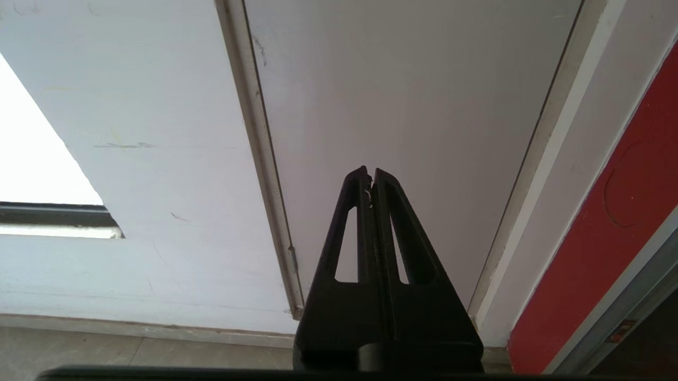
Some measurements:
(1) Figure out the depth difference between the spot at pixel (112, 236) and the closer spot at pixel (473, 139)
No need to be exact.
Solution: 228 mm
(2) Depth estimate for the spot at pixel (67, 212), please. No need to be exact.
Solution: 909 mm
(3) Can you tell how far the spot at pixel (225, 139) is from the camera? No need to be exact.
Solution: 656 mm
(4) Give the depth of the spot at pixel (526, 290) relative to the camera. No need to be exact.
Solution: 855 mm
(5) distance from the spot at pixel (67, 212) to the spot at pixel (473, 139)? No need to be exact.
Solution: 1025 mm
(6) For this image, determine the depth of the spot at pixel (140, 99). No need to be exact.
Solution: 611 mm
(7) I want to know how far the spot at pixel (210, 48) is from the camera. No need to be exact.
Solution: 547 mm
